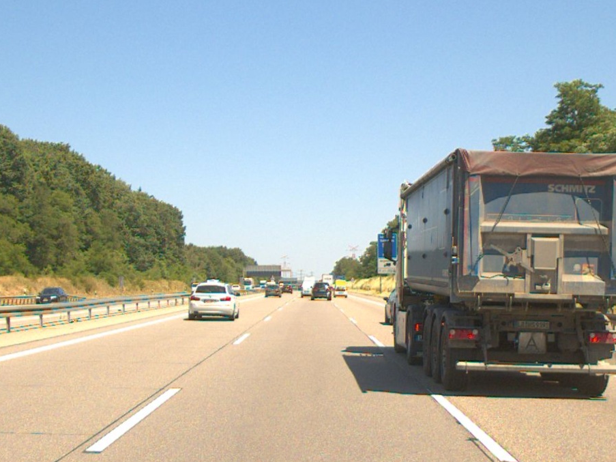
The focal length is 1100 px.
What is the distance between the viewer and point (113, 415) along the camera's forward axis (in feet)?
40.9

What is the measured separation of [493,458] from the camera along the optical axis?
386 inches

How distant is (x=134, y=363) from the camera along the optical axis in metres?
20.3

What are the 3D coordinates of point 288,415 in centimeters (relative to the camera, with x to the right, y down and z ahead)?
(-23, 203, 1261)

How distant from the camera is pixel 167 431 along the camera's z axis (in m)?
11.1

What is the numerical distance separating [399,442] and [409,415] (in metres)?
2.15

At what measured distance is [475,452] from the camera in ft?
33.0

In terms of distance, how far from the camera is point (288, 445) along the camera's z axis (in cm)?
1032

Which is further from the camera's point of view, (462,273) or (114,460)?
(462,273)

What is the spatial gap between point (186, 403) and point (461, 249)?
13.8 ft

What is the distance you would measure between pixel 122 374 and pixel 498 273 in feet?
22.0

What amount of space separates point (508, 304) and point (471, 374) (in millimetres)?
1130

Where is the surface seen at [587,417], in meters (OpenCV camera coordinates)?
(3.30, 2.10, 12.93)

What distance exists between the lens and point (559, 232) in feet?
46.6

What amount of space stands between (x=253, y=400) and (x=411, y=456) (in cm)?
484

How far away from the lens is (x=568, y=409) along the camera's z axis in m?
13.7

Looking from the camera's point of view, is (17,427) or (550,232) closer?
(17,427)

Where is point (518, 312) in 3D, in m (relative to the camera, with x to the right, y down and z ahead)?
(2.87, 1.06, 14.94)

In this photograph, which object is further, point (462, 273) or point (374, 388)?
point (374, 388)

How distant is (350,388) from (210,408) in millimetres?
3402

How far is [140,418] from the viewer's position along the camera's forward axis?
39.8ft

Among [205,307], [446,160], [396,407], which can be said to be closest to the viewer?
[396,407]

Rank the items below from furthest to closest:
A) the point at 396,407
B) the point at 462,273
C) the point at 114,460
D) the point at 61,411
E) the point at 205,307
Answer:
the point at 205,307 → the point at 462,273 → the point at 396,407 → the point at 61,411 → the point at 114,460
